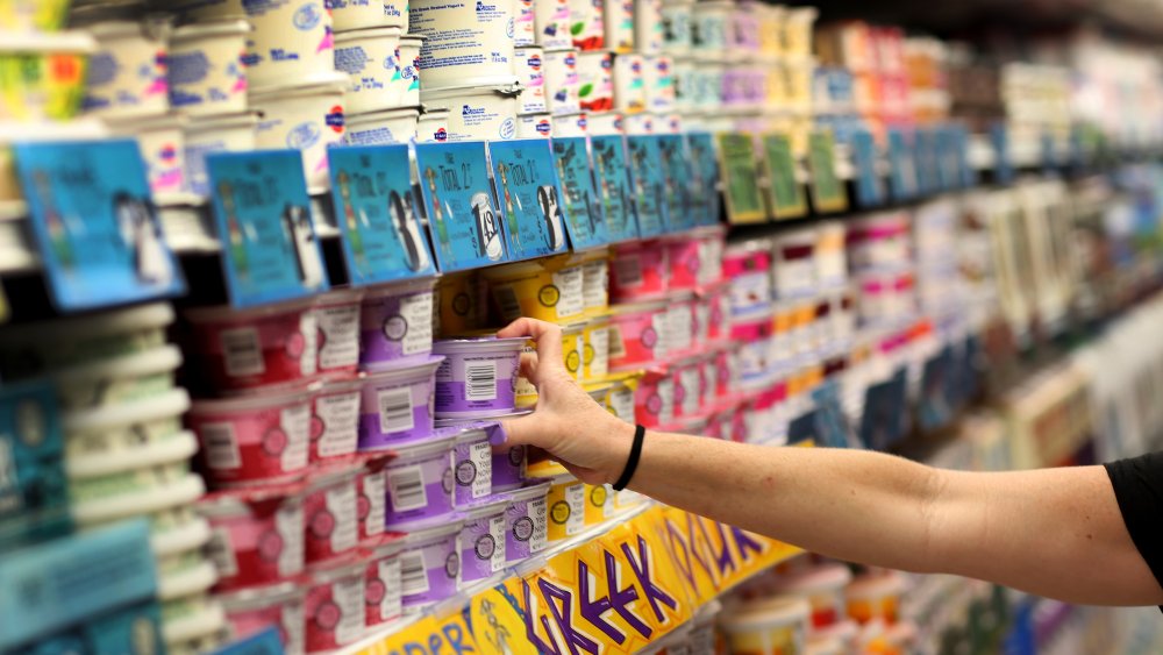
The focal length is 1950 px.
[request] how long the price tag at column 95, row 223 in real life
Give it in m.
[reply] I make the price tag at column 95, row 223 about 0.12 m.
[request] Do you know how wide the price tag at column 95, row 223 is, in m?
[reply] It measures about 0.08 m.
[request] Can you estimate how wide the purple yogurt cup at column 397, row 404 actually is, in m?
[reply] My estimate is 0.09 m.
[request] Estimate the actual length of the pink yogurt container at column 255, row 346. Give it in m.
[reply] About 0.09 m.
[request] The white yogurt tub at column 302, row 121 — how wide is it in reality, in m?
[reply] 0.09 m wide.
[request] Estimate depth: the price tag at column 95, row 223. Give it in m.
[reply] The price tag at column 95, row 223 sits about 1.29 m away.
